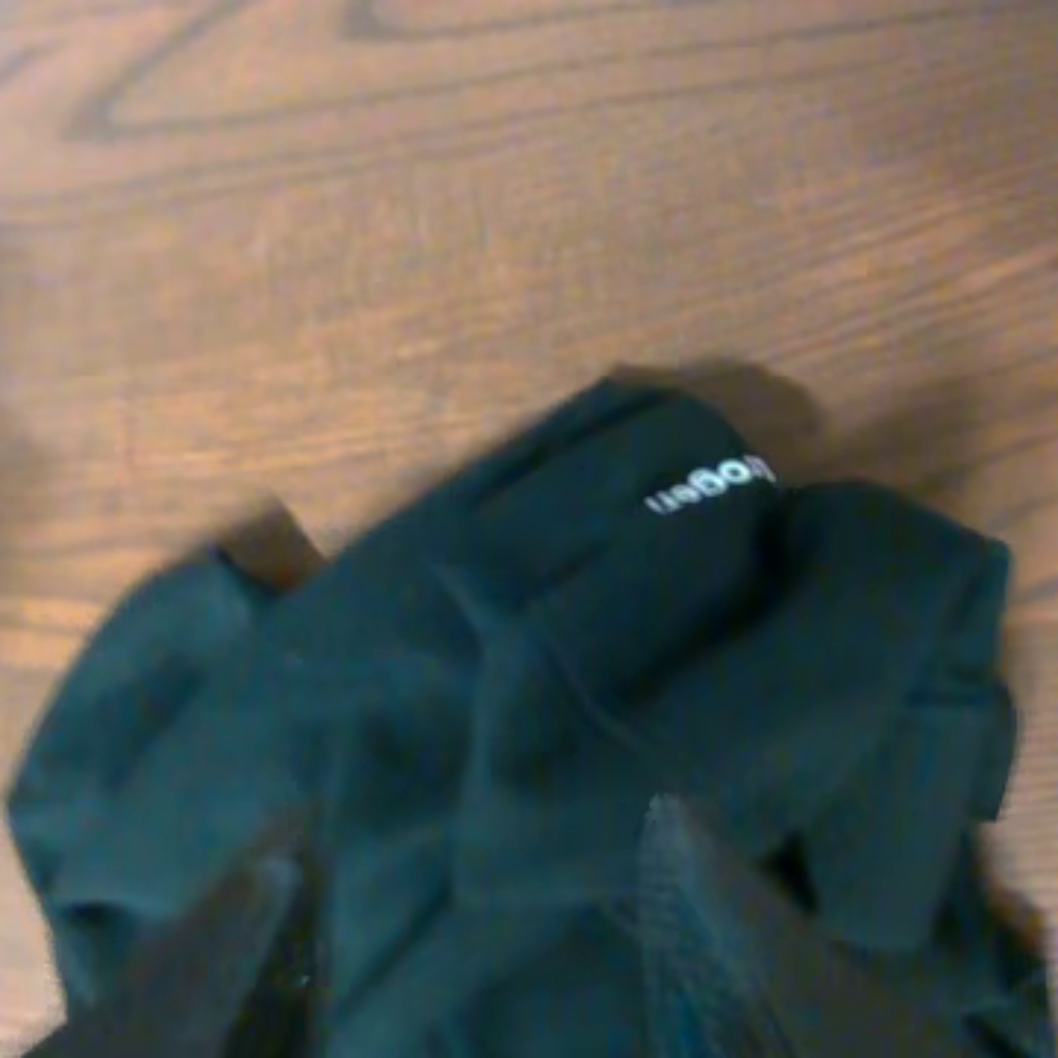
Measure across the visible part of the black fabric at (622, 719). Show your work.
Real span ≈ 35.4 cm
Opposite edges: (42, 723), (1011, 717)
Apparent span = √((1011 − 42)² + (723 − 717)²) = 969 px
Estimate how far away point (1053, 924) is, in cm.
28.5
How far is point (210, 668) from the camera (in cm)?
35.7
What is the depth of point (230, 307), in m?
0.394
